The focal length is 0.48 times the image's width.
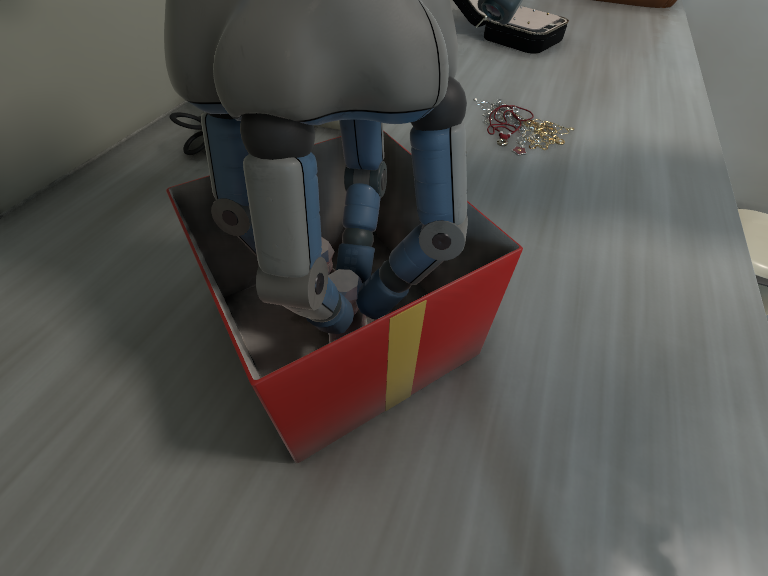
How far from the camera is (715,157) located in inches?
16.08

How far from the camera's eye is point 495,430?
0.222 metres

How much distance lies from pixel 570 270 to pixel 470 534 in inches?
8.02

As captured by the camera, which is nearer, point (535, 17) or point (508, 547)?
point (508, 547)

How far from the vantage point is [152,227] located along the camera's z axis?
32.5 centimetres

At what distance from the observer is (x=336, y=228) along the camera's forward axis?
0.289m

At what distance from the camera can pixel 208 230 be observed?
9.11 inches

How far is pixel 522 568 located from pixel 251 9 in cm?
24.2

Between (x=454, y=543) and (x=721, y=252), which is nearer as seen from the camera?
(x=454, y=543)

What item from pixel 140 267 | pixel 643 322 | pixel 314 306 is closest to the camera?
pixel 314 306

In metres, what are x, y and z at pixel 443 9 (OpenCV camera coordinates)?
(0.021, -0.098, 0.136)

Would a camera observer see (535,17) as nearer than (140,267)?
No

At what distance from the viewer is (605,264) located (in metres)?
0.307

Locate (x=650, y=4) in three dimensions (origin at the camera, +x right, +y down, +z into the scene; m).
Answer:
(0.506, -0.538, 0.733)

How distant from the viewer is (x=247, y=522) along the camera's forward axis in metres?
0.191

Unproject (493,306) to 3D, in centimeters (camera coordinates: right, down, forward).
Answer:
(5.9, 1.0, 20.8)

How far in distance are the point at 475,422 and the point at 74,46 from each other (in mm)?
454

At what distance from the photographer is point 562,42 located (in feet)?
2.014

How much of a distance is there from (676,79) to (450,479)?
62.7cm

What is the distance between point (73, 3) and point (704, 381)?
0.565 m

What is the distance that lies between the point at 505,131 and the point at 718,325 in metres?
0.279

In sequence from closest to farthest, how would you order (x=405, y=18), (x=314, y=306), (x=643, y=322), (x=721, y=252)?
(x=405, y=18), (x=314, y=306), (x=643, y=322), (x=721, y=252)

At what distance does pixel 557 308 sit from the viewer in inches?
10.95
